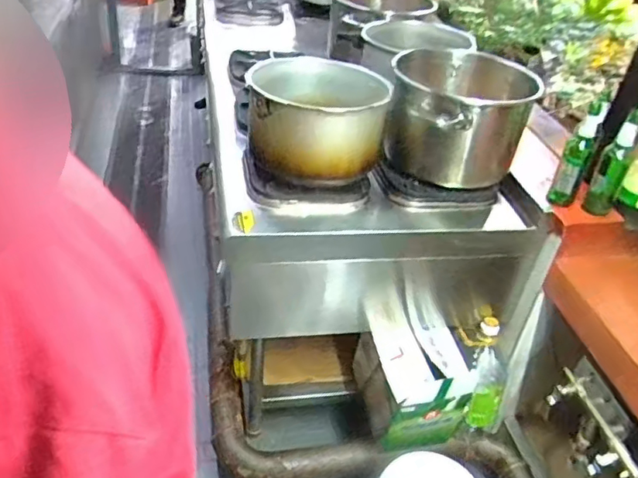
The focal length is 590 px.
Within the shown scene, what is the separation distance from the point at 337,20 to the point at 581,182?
40.42 inches

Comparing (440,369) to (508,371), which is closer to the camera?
(440,369)

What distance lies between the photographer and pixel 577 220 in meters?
1.365

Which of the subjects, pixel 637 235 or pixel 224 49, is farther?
pixel 224 49

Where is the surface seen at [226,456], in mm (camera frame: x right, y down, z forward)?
(-254, 598, 1606)

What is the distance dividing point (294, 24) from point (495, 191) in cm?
155.7

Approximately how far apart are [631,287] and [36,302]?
128.7 centimetres

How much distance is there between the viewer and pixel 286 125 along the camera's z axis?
1.251 metres

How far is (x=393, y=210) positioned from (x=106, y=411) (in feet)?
4.087

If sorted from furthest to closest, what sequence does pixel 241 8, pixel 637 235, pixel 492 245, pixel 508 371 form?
pixel 241 8
pixel 508 371
pixel 492 245
pixel 637 235

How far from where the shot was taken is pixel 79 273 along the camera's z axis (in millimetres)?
324

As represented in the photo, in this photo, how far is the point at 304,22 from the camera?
106.33 inches

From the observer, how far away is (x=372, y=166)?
1501 mm

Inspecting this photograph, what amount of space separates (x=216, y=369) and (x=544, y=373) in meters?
0.953

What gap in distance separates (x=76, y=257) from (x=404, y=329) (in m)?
1.307

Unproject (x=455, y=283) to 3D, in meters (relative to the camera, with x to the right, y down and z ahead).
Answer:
(0.378, 0.123, 1.621)

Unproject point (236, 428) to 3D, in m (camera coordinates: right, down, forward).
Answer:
(-0.227, 0.520, 1.609)

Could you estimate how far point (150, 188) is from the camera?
2834 millimetres

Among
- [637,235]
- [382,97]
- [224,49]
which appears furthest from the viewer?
[224,49]

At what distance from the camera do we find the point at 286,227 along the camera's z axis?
1387mm

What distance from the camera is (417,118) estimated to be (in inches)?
55.05

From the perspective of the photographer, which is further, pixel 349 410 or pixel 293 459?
pixel 349 410

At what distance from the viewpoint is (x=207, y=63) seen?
216.0cm
